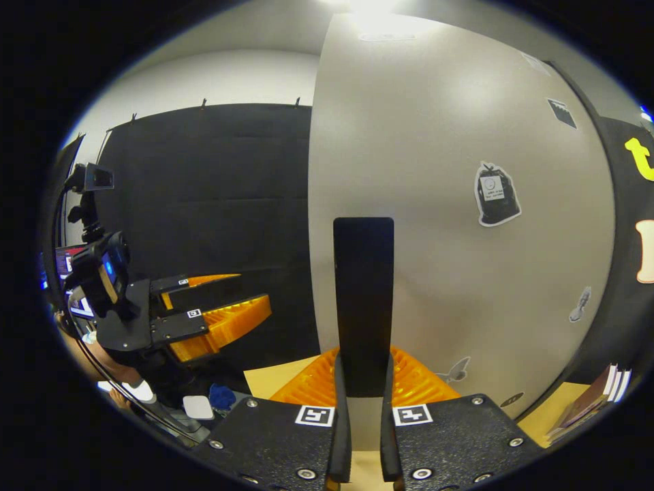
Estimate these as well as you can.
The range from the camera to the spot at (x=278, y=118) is 21.3 inches.
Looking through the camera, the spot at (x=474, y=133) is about 4.0 inches away.
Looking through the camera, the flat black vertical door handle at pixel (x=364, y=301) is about 4.2 inches away.
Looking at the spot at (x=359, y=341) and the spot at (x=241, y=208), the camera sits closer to the spot at (x=359, y=341).
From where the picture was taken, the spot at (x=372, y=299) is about 4.1 inches away.
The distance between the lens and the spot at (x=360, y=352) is 4.3 inches.
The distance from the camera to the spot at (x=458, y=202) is 4.5 inches.
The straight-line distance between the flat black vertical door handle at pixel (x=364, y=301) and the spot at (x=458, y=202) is 3.5 inches.
